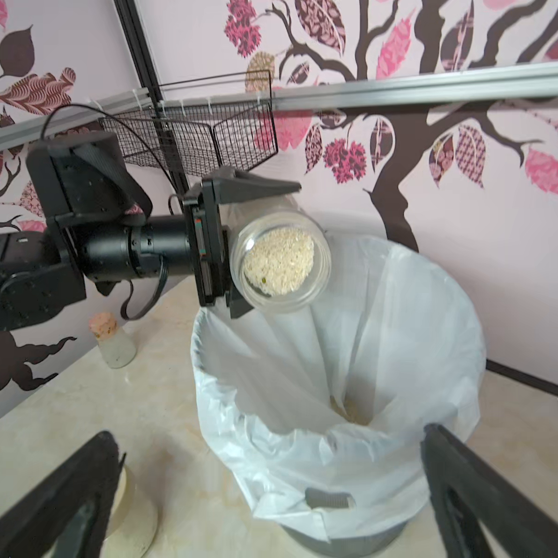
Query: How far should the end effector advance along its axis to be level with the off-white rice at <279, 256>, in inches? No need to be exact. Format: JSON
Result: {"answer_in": 7}
